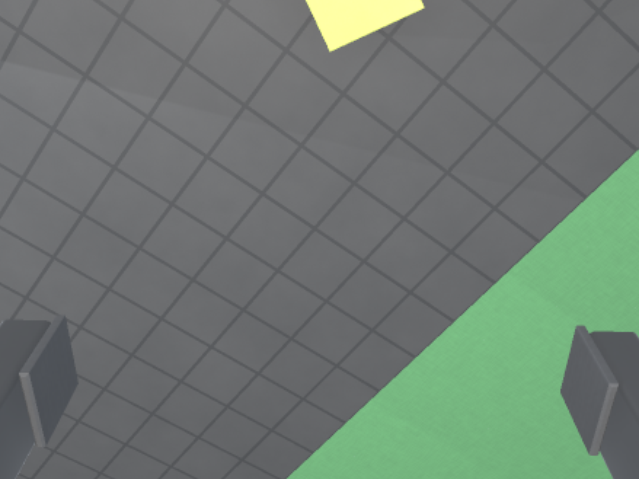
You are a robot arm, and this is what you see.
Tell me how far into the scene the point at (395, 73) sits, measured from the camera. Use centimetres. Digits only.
43.2
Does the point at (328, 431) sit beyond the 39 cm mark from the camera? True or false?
True.
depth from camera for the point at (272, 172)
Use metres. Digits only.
0.472
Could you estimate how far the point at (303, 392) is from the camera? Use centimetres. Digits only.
58.3
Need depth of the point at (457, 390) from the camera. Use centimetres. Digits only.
161.4
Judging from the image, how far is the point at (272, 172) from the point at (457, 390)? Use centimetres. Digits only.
128.1
